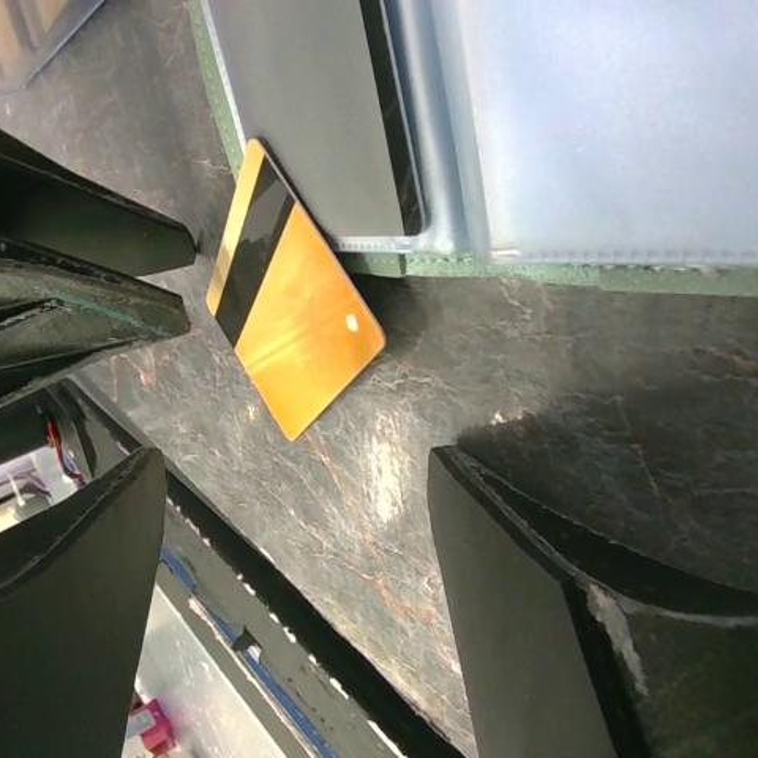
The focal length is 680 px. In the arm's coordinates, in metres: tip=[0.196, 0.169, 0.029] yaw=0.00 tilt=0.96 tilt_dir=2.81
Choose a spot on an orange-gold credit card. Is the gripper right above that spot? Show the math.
Orange-gold credit card: pixel (296, 319)
Going straight down, the gripper lands at: (391, 414)
Gap right in the picture ≈ -0.028 m
Gap up in the picture ≈ 0.015 m
Picture right, in the arm's axes = (cos(yaw), sin(yaw)) = (cos(0.00), sin(0.00)) = (1.000, 0.000)
Picture up, in the arm's axes = (-sin(yaw), cos(yaw)) = (0.000, 1.000)
Move = gap right × picture right + gap up × picture up = -0.028 × (1.000, 0.000) + 0.015 × (0.000, 1.000) = (-0.028, 0.015) m
Goal = tip + move = (0.196, 0.169) + (-0.028, 0.015) = (0.168, 0.184) m
Length of the move = √((-0.028)² + 0.015²) = 0.032 m
Lined up (within 0.02 m)? 0.032 ≥ 0.02, so no
